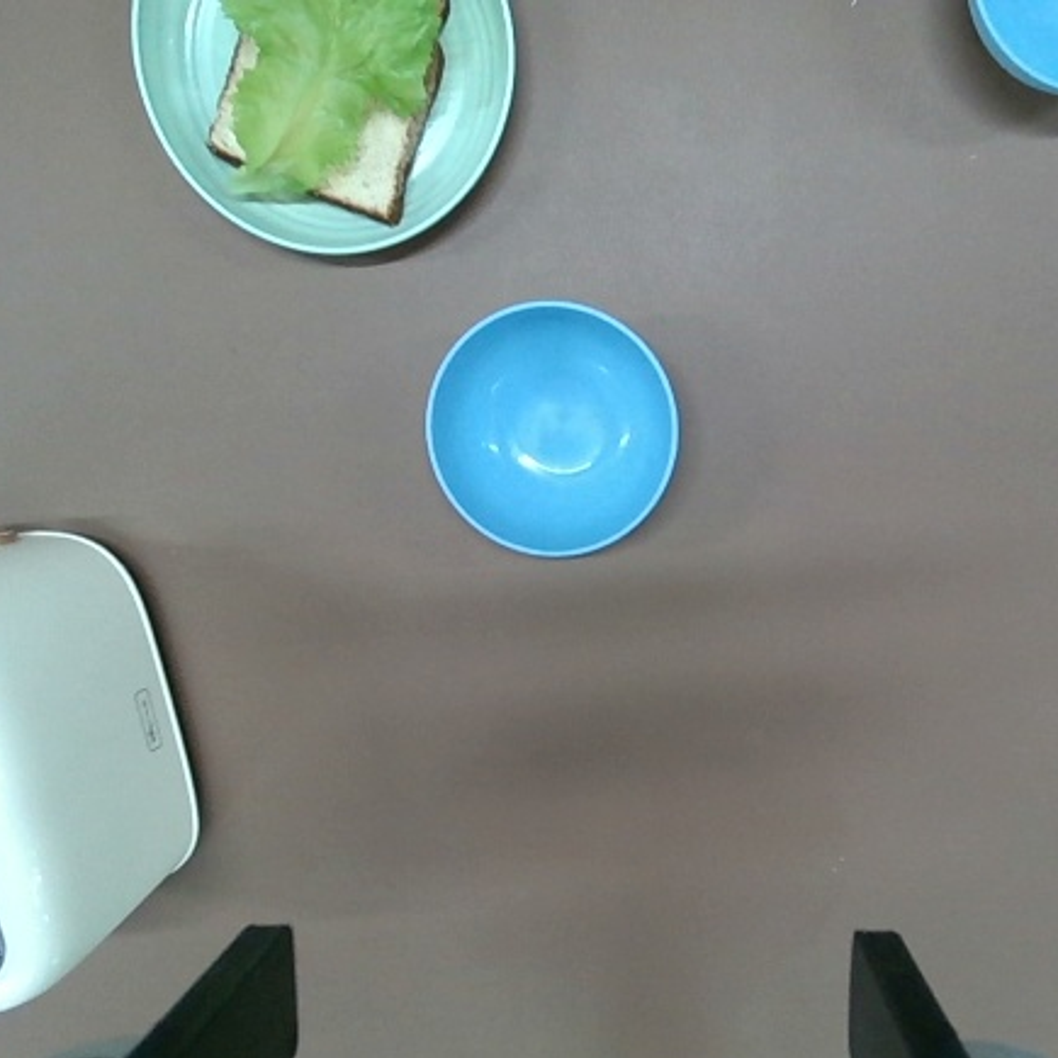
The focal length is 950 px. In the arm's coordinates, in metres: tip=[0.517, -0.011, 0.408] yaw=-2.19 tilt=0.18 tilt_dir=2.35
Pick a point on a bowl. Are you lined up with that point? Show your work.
Bowl: pixel (550, 419)
Where the gripper would land: (641, 518)
Gap right in the image: about -0.050 m
Gap up in the image: about 0.060 m
Image right, in the arm's axes = (cos(yaw), sin(yaw)) = (cos(-2.19), sin(-2.19)) = (-0.580, -0.814)
Image up, in the arm's axes = (-sin(yaw), cos(yaw)) = (0.814, -0.580)
Move = gap right * image right + gap up * image up = -0.050 * (-0.580, -0.814) + 0.060 * (0.814, -0.580) = (0.078, 0.006) m
Goal = tip + move = (0.517, -0.011) + (0.078, 0.006) = (0.595, -0.005) m
Distance to move = sqrt(0.078^2 + 0.006^2) = 0.078 m
Lined up (within 0.02 m)? 0.078 >= 0.02, so no
